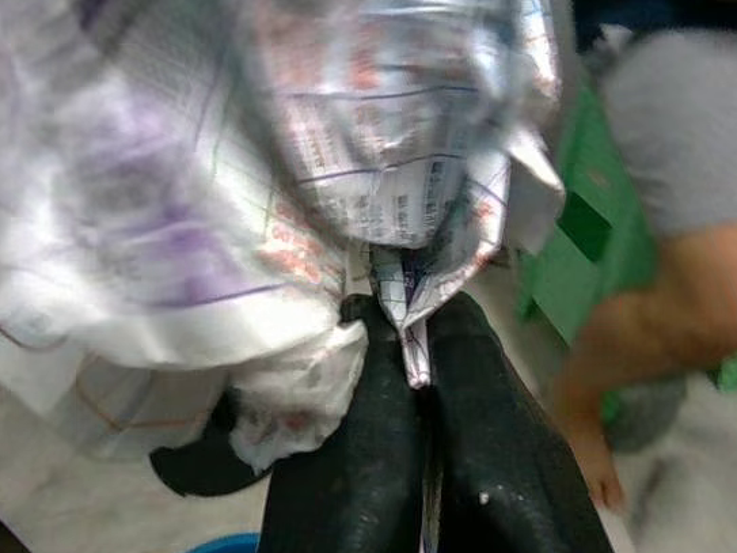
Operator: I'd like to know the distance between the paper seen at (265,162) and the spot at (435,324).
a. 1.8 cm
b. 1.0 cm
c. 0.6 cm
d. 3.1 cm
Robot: d
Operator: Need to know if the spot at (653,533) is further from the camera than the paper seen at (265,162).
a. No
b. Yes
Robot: b
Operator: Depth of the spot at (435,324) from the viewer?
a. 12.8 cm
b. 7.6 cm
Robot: b
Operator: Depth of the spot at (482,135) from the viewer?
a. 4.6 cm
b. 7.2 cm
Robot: b
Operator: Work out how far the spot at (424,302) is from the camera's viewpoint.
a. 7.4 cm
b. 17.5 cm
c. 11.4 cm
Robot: a
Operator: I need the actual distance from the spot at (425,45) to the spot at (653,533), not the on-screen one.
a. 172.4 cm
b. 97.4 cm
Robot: b
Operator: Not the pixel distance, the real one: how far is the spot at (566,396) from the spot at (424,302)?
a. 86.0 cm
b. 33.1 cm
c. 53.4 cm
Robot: a
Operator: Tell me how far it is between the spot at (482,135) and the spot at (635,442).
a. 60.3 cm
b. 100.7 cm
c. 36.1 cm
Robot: b
